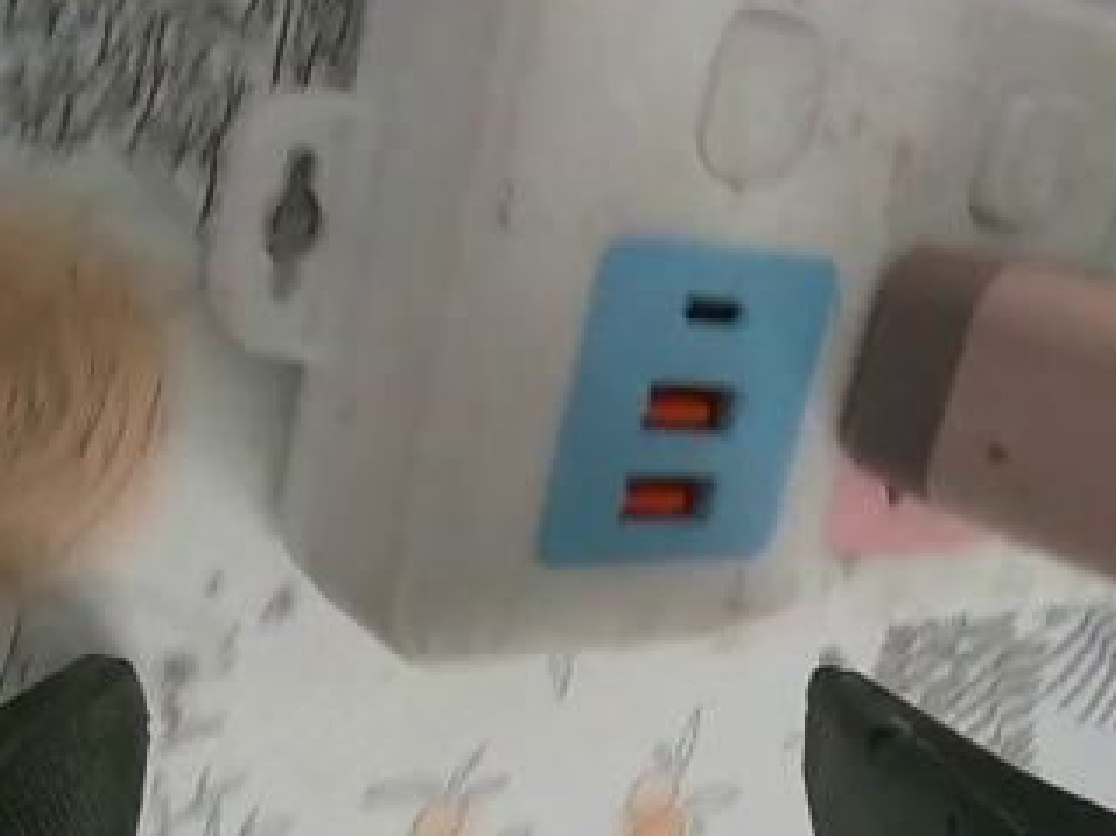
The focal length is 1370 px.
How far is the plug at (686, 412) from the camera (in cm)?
14.0
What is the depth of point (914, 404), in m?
0.146
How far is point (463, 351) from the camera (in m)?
0.126
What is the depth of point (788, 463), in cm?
14.9
